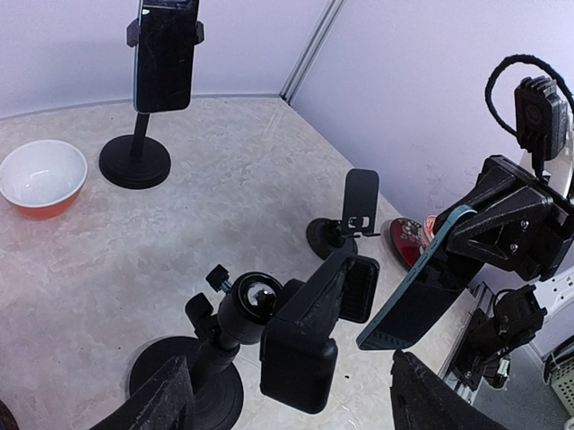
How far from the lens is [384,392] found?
1.155 feet

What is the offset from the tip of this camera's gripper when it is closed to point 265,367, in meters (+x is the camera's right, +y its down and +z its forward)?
(-0.009, 0.000, 0.003)

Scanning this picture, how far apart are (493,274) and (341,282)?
681mm

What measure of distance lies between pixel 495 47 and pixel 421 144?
29.0 centimetres

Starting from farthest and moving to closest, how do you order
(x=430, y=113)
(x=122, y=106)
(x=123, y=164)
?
(x=430, y=113)
(x=122, y=106)
(x=123, y=164)

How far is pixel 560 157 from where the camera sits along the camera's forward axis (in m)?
0.169

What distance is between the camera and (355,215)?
1.482 feet

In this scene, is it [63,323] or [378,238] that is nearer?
[63,323]

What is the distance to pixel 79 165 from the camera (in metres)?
0.330

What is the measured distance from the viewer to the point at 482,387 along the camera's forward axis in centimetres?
41.5

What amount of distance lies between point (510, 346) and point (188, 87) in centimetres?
60.9

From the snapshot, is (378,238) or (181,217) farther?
(378,238)

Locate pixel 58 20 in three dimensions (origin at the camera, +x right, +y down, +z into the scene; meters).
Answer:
(-0.366, -0.312, 0.343)

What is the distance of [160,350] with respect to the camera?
27.2 centimetres

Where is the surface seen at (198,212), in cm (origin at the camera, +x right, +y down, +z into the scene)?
(-12.5, -0.4, 43.3)

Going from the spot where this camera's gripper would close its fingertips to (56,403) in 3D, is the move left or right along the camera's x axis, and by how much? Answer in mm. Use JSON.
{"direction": "left", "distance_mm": 210}

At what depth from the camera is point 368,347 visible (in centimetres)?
24.4

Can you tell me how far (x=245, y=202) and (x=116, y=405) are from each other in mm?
339

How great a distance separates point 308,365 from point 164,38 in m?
0.336

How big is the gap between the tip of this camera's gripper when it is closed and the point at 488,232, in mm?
174

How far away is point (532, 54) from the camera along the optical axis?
44.5 cm

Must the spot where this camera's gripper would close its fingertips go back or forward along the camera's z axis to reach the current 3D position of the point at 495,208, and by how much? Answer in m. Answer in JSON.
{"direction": "forward", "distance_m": 0.086}

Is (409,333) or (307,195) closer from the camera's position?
(409,333)

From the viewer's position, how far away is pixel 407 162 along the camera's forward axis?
713 millimetres

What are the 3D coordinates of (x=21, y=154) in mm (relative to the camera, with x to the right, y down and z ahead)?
(-331, -76, 292)

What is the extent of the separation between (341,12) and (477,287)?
0.769 m

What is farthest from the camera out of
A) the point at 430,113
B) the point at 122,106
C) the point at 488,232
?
the point at 430,113
